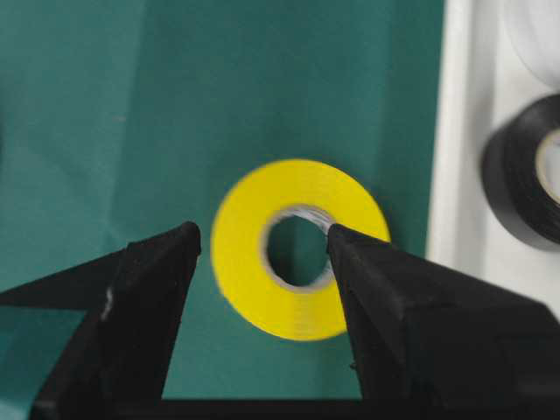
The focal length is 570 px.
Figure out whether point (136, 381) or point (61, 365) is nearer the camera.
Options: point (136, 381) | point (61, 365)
point (61, 365)
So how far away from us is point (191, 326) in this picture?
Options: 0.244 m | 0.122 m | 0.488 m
0.244 m
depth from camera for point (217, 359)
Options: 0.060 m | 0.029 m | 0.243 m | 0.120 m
0.243 m
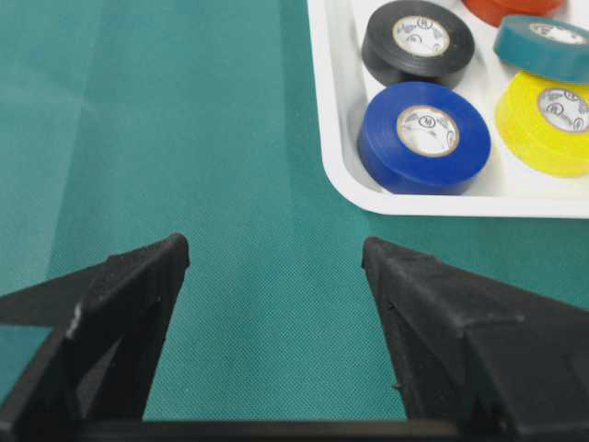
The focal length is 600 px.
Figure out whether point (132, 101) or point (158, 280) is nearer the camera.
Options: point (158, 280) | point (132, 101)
point (158, 280)
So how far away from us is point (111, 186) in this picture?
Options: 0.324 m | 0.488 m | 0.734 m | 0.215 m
0.324 m
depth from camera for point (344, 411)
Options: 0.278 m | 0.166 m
0.278 m
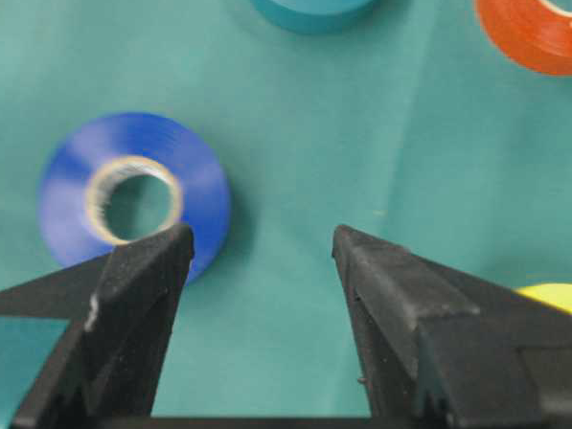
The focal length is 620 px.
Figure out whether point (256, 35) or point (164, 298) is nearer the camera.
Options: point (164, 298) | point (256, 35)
point (164, 298)
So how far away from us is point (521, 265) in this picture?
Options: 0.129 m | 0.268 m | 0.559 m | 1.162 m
0.268 m
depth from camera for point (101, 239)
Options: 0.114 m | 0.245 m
0.245 m
